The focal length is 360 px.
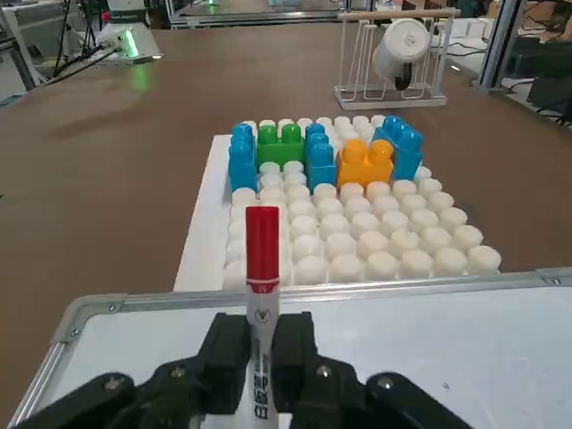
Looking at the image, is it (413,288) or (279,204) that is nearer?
(413,288)

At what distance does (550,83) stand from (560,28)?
3.505 feet

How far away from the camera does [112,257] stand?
375mm

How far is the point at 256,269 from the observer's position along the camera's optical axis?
0.426 feet

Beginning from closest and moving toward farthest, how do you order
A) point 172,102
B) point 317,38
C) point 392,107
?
point 392,107
point 172,102
point 317,38

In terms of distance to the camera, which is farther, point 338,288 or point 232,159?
point 232,159

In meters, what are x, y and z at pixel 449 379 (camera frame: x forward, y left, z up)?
(0.235, -0.110, -0.111)

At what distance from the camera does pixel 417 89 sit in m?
0.845

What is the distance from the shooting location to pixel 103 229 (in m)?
0.415

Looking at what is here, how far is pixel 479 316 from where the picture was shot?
274mm

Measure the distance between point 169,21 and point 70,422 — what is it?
2.774m

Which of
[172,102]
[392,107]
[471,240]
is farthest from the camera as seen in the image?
[172,102]

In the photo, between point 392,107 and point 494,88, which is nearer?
point 392,107

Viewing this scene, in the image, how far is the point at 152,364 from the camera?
0.247 metres

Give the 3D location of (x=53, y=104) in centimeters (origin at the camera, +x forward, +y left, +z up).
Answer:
(82.4, 54.2, 25.8)

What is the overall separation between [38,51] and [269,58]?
3.748 metres

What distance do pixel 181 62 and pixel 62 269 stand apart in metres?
0.961

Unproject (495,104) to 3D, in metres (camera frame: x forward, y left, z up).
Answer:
(0.769, -0.456, 0.241)

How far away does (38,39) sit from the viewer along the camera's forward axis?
3.600m

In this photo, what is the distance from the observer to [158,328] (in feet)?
0.888

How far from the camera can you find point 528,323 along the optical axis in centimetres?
26.8

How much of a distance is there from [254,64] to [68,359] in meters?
1.024

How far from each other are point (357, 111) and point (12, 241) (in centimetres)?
62.5
